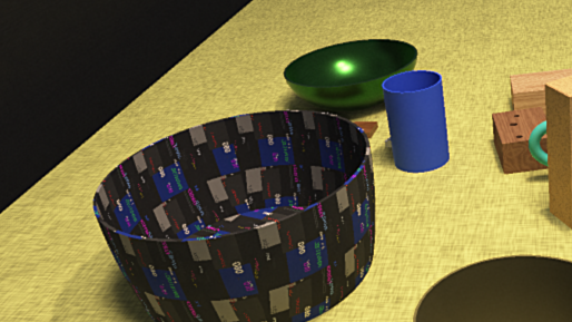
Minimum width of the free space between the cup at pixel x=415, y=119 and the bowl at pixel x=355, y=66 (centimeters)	9.3 centimetres
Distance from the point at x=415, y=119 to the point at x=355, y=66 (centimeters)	29.2 centimetres
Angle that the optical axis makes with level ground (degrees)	24 deg
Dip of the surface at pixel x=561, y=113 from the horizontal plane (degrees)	90 deg
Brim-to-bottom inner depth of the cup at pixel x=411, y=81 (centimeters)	7.9 centimetres
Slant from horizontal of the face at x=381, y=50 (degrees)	67 deg
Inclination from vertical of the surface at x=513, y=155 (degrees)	0 deg
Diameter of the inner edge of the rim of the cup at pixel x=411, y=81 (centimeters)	5.4 centimetres
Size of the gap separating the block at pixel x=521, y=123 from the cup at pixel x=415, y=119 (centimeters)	4.6 centimetres
